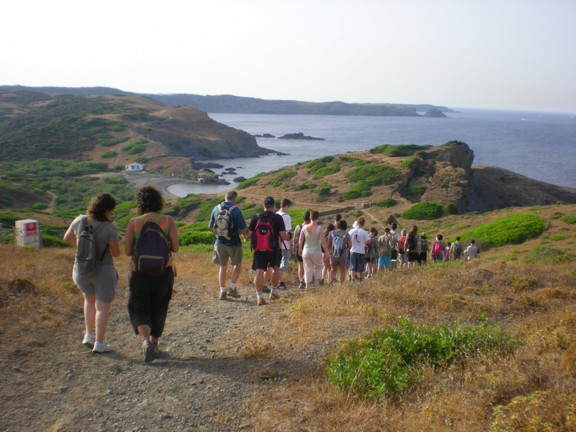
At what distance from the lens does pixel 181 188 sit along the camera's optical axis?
221 ft

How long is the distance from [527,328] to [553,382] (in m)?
1.82

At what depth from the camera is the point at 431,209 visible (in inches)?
1266

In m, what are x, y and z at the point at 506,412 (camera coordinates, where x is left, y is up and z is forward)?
(-1.48, -1.33, 3.08)

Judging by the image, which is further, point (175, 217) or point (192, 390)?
point (175, 217)

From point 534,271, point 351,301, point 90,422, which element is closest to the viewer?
point 90,422

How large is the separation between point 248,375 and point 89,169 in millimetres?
78344

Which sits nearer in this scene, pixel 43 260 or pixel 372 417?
pixel 372 417

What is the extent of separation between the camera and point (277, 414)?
140 inches

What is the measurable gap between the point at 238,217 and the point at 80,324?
96.7 inches

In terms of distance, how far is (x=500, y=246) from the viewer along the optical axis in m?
21.7

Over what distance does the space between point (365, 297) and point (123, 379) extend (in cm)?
358

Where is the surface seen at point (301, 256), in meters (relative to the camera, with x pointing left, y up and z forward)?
(-0.26, -0.75, 8.43)

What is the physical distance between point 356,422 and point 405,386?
57 cm

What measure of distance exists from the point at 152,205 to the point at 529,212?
25.8 m

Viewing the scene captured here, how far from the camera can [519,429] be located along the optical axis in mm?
2885

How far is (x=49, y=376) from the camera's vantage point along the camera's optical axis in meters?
4.14

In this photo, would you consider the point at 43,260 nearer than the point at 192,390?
No

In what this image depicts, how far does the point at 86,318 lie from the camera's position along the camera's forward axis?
4809 mm

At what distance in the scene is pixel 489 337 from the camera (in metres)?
4.22

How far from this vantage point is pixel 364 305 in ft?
19.8

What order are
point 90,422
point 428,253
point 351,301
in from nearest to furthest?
point 90,422 < point 351,301 < point 428,253

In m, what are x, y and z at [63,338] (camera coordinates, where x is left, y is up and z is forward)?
(2.49, -1.36, 5.04)
